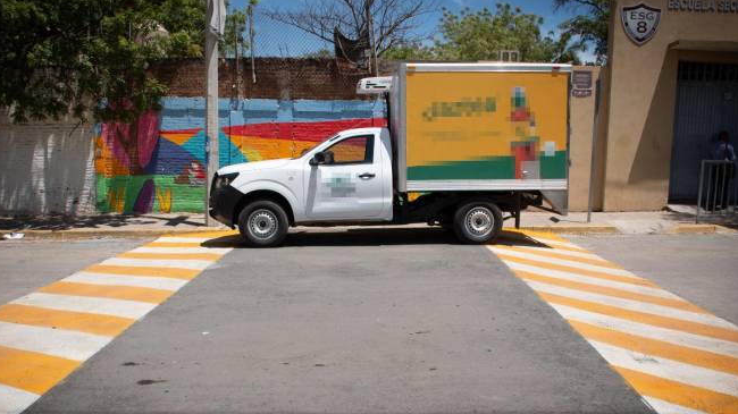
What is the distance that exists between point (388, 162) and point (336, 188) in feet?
3.17

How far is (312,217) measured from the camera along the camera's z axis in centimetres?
1028

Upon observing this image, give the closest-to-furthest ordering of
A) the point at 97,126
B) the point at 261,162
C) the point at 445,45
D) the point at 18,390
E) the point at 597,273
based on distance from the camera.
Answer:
the point at 18,390 < the point at 597,273 < the point at 261,162 < the point at 97,126 < the point at 445,45

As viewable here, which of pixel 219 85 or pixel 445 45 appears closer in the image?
pixel 219 85

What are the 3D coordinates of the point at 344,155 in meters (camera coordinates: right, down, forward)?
(-0.43, -0.89, 10.77)

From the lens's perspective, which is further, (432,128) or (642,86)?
(642,86)

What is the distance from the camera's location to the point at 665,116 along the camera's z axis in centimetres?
1475

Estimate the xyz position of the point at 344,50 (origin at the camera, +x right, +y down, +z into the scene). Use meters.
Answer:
(-0.62, -3.96, 15.70)

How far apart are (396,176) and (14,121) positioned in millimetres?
8623

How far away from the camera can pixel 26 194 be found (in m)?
14.6

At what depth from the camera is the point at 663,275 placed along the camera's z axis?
8.75m

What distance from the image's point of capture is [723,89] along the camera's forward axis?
1540 centimetres

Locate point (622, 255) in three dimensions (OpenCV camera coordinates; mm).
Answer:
(4109, 791, 10213)

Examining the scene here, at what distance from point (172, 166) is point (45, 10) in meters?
4.24

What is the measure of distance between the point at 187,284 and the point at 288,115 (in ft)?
24.5

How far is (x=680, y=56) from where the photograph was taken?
48.6ft

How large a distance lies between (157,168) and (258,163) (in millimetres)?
5174

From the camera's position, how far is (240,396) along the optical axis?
4.42m

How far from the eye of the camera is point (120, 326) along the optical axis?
241 inches

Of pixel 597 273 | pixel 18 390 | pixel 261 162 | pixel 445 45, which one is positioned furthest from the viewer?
pixel 445 45

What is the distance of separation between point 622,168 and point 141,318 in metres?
12.0

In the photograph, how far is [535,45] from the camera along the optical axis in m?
55.3

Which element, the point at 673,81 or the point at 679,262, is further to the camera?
the point at 673,81
